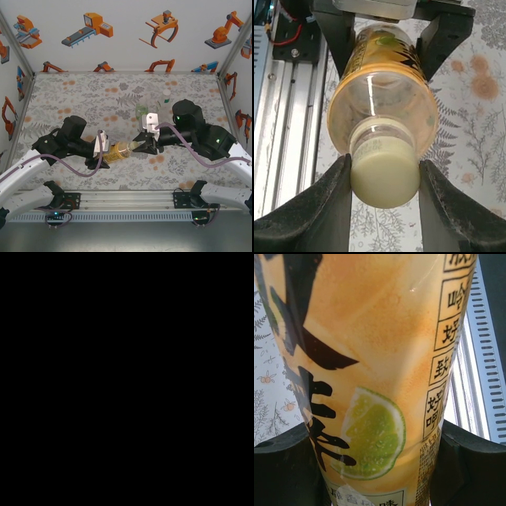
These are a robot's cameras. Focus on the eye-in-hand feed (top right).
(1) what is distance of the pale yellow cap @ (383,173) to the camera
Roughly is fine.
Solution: Somewhere near 14 centimetres.
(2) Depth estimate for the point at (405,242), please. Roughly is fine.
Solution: 45 centimetres from the camera.
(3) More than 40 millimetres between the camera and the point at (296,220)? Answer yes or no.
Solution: Yes.
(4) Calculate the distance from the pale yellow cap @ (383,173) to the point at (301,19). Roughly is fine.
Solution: Close to 45 centimetres.
